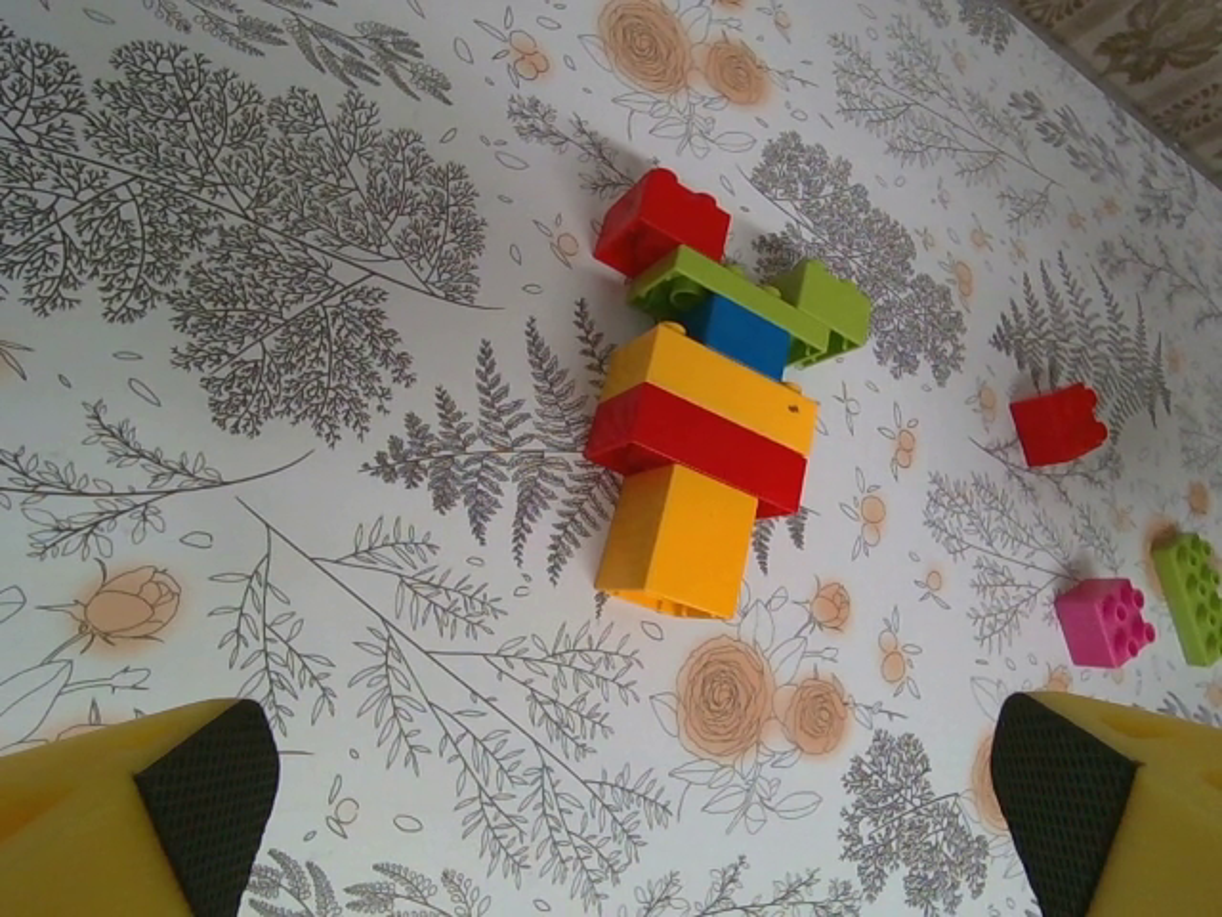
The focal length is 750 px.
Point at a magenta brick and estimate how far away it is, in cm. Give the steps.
Pixel: (1104, 629)
Opposite edges: (1091, 579), (1120, 666)
Size in the image = √((1120 − 1091)² + (666 − 579)²) = 92 px
Actual size ≈ 3.9 cm
Depth = focal length × actual size ÷ size in the image = 750 × 3.9 ÷ 92 = 31.8 cm
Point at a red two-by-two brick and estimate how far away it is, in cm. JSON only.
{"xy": [646, 428], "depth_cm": 21.5}
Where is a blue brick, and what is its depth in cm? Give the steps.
Pixel: (718, 323)
Opposite edges: (691, 309), (785, 356)
Size in the image = √((785 − 691)² + (356 − 309)²) = 105 px
Actual size ≈ 3.4 cm
Depth = focal length × actual size ÷ size in the image = 750 × 3.4 ÷ 105 = 24.3 cm
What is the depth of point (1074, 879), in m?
0.08
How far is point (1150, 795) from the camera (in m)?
0.07
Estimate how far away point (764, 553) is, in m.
0.27
